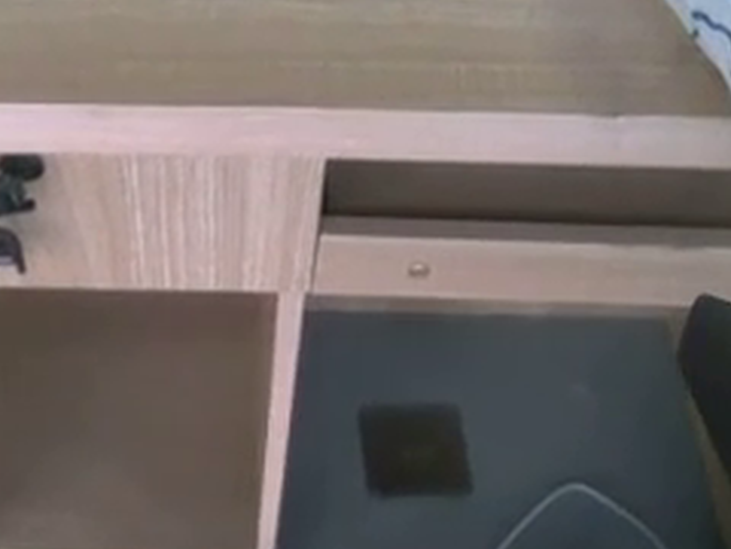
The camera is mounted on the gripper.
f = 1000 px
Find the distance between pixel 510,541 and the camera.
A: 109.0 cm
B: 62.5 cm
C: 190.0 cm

A: 109.0 cm

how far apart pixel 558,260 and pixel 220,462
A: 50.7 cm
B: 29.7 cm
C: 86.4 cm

A: 50.7 cm

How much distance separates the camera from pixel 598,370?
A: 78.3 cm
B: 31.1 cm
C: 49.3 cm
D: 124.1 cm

D: 124.1 cm

